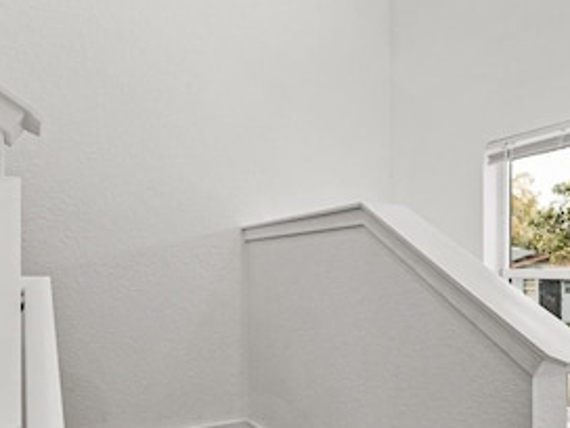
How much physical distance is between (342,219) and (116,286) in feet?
3.34

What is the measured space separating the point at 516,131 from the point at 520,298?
1.17m

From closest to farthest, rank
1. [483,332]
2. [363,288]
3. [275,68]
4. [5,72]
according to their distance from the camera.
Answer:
[483,332] < [363,288] < [5,72] < [275,68]

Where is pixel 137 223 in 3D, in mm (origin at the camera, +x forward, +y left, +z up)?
(2283, 577, -51)

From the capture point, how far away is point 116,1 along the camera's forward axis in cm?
235

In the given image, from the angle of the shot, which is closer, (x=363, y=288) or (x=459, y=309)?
(x=459, y=309)

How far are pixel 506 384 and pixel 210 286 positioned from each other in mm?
1470

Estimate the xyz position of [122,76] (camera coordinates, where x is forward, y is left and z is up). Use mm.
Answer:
(2322, 624, 516)

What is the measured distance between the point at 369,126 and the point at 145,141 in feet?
3.62

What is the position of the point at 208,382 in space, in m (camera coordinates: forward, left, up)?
(2.32, 0.32, -0.71)

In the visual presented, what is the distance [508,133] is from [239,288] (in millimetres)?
1261

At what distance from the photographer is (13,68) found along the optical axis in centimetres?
217

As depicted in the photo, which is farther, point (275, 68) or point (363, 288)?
point (275, 68)

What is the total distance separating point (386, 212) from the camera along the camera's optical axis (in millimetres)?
1523

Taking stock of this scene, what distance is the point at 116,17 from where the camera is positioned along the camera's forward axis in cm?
234

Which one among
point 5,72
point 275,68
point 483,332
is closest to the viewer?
point 483,332

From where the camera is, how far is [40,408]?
37.9 inches

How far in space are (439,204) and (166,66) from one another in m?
1.31

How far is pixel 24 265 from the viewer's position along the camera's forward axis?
210 centimetres

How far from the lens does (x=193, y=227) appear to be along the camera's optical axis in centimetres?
238

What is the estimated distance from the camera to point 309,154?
8.72 feet

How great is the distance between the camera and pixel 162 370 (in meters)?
2.25

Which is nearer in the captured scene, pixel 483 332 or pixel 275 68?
pixel 483 332
